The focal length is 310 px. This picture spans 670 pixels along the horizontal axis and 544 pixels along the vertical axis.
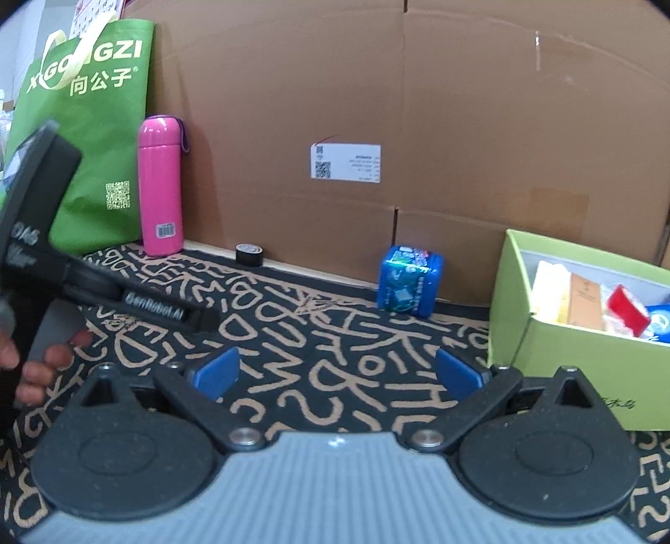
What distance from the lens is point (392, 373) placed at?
0.226 m

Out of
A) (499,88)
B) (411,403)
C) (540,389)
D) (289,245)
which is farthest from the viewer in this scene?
(289,245)

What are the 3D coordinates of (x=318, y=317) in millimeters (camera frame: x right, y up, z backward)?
(-16, -47, -289)

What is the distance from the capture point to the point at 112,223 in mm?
386

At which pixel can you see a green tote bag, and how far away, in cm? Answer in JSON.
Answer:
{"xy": [92, 138], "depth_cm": 32.5}

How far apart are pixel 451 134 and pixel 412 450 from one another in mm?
291

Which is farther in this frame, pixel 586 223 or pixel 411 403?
pixel 586 223

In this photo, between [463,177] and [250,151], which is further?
[250,151]

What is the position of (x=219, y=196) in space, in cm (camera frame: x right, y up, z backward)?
(-16.5, 10.3, -40.5)

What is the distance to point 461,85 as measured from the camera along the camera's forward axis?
24.1cm

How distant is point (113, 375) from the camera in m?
0.067

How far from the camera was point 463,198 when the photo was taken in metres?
0.288

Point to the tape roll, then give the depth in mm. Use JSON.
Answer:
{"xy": [250, 253], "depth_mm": 386}

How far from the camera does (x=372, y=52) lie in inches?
10.14

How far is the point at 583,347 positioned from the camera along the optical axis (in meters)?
0.133

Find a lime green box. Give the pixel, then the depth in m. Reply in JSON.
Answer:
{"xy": [586, 335], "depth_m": 0.130}

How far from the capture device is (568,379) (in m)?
0.068

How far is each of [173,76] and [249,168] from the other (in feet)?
0.701

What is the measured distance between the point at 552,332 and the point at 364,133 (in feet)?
0.841

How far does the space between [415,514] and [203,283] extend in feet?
1.136
